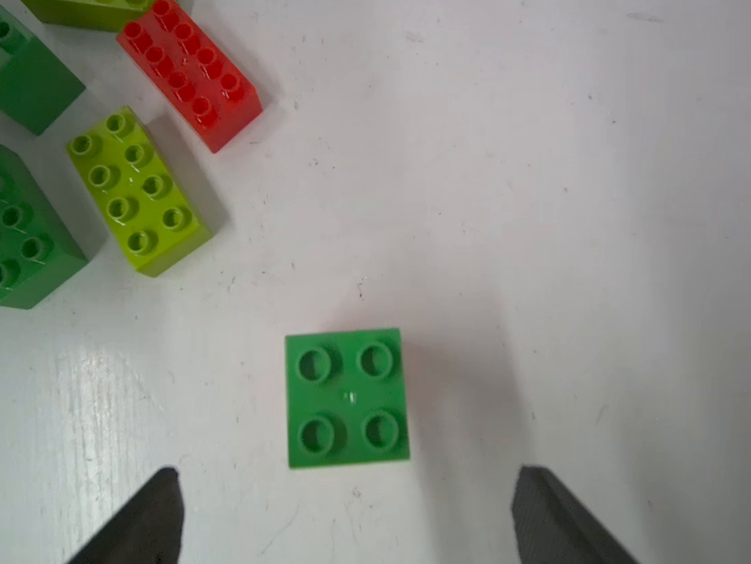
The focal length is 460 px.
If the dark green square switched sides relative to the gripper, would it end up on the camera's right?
yes
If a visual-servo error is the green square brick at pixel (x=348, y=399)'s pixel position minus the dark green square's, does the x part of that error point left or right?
right
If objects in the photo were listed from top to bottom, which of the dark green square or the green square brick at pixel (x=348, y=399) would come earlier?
the dark green square
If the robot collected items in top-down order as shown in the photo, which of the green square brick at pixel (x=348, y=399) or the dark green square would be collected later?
the green square brick
